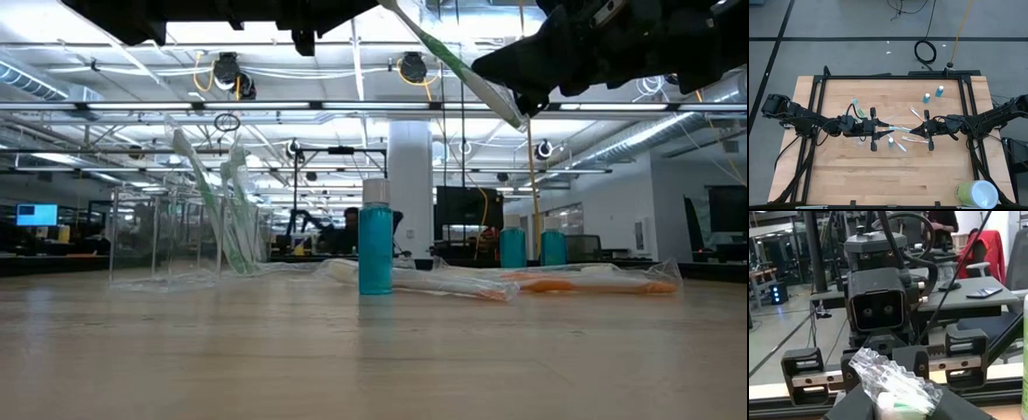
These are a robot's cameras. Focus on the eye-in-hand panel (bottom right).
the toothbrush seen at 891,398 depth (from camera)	0.09 m
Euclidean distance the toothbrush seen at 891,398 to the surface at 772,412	0.58 m
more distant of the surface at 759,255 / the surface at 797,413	the surface at 759,255
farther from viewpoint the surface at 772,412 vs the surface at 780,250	the surface at 780,250
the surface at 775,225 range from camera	6.01 m
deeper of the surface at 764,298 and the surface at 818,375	the surface at 764,298
